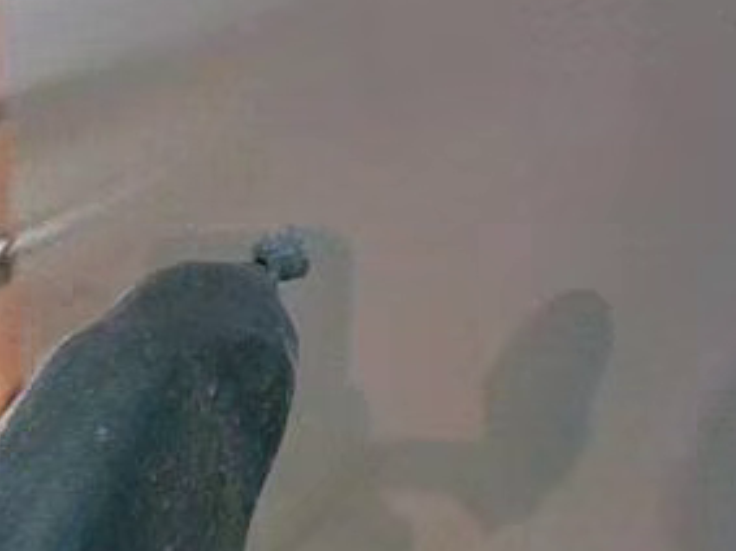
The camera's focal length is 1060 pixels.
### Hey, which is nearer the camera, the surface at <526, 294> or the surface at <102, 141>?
surface at <526, 294>

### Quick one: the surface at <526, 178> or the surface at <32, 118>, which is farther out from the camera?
surface at <32, 118>

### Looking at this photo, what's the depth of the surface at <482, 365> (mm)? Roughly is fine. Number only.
255

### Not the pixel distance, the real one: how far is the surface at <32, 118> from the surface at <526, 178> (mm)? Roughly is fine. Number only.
157

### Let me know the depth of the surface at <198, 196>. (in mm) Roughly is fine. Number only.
287

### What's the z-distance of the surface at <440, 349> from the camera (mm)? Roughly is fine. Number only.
260

